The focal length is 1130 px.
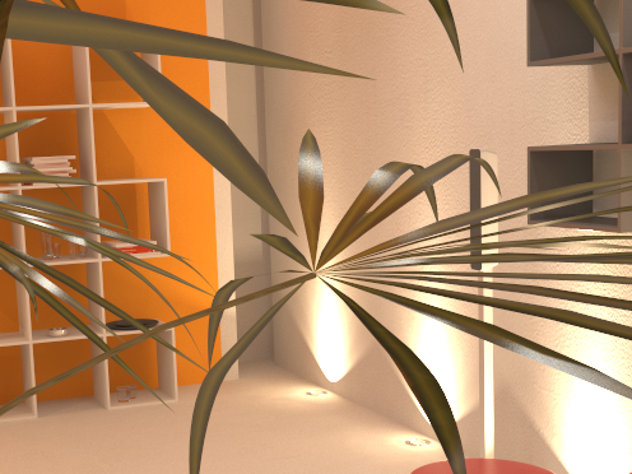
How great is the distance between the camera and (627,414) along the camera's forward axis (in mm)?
3938

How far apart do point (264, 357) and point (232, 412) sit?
1.42 m

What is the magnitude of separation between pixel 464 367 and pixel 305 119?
2002mm

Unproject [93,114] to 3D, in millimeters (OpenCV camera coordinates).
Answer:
(-1224, -679, 6196)

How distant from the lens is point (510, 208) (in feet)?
4.16

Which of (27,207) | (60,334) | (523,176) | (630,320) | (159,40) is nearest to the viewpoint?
(159,40)

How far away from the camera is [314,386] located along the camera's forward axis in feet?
20.9

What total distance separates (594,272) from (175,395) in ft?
8.99

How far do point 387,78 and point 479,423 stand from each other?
180 centimetres

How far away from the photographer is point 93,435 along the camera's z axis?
17.7 feet

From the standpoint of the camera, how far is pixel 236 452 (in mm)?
5032

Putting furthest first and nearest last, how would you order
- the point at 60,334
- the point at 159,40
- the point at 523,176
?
1. the point at 60,334
2. the point at 523,176
3. the point at 159,40

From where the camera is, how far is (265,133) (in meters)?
7.13

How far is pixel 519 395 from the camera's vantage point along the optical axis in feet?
14.9

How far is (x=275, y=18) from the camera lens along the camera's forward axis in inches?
262

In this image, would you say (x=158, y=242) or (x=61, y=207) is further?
(x=158, y=242)

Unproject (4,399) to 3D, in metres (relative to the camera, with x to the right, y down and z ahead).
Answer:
(-1.72, 0.90, 6.09)

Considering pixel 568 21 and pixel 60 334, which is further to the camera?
pixel 60 334

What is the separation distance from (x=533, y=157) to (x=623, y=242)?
41 cm

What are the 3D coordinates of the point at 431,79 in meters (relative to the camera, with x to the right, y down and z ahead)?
(0.49, -0.68, 5.04)

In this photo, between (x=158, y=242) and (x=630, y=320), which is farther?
(x=158, y=242)

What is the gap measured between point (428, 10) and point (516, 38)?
0.69 meters

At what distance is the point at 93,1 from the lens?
616cm
